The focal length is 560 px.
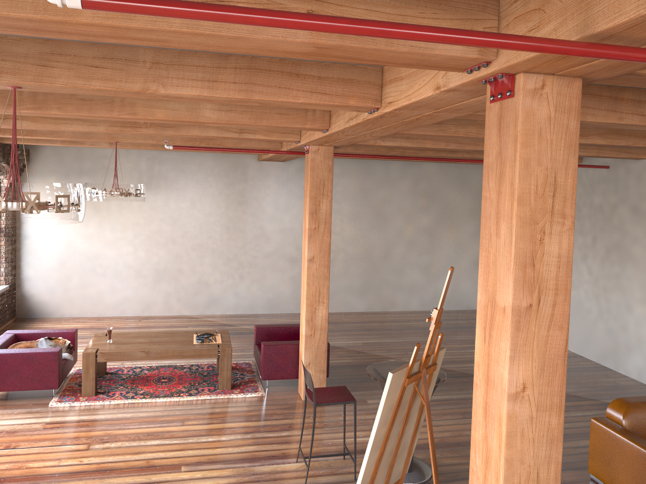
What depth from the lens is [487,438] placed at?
2.53 metres

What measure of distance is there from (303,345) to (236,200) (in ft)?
16.3

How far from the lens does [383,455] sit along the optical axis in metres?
3.34

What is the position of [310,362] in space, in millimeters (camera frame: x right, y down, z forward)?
(-149, 1764, 6752)

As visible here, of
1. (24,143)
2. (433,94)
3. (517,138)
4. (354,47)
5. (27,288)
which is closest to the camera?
(354,47)

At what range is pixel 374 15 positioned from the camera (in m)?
2.16

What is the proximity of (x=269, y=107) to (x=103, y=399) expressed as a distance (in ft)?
13.3

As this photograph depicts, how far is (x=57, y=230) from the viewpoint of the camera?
10.4 metres

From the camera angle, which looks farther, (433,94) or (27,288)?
(27,288)

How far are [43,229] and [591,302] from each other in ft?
31.5

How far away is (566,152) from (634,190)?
6.60 metres

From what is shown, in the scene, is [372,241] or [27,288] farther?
[372,241]

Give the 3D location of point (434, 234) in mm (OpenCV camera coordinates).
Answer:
(2418, 401, 12066)

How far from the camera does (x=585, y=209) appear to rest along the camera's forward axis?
9.01 meters

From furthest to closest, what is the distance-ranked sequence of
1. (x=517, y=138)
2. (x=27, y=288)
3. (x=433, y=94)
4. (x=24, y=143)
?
1. (x=27, y=288)
2. (x=24, y=143)
3. (x=433, y=94)
4. (x=517, y=138)

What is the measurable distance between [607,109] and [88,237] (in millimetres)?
9194

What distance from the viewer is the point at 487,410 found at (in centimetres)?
254

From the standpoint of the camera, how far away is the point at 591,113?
13.4 ft

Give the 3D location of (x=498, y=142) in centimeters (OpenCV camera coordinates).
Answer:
(78, -33, 249)

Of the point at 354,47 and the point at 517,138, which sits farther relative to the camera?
the point at 517,138

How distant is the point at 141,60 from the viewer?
3.37 metres

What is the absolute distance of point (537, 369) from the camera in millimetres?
2411

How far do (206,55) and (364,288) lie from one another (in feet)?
29.0
